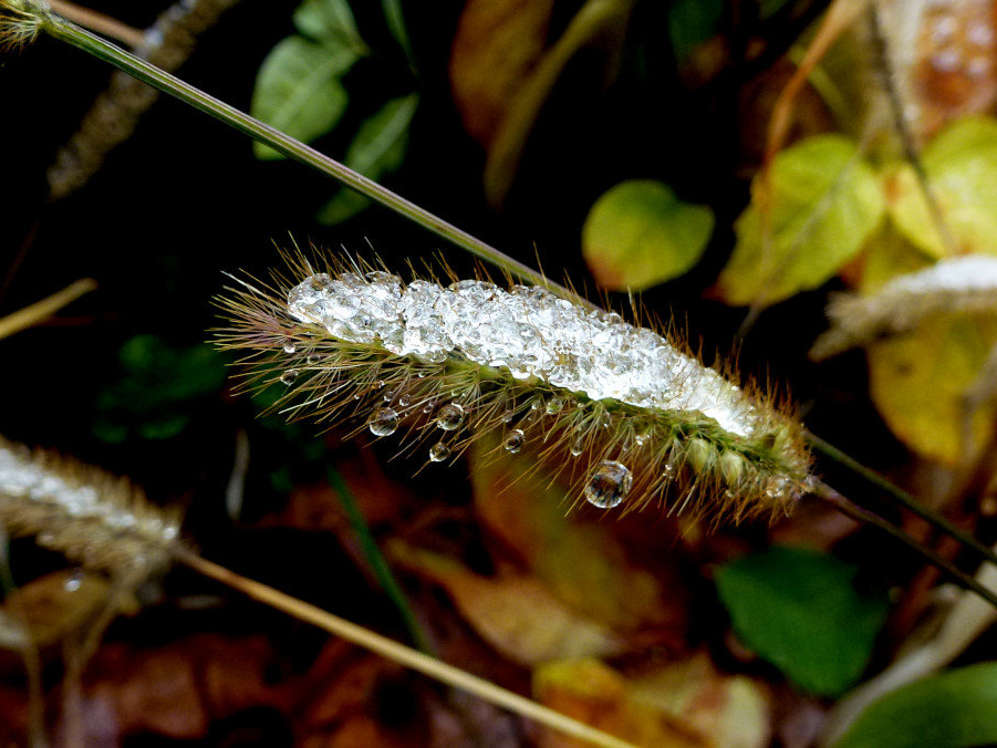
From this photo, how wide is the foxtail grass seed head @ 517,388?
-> 13 mm
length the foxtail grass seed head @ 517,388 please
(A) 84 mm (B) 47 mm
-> (B)
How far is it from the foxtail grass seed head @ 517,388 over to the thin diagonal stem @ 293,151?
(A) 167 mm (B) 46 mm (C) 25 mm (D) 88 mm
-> (C)
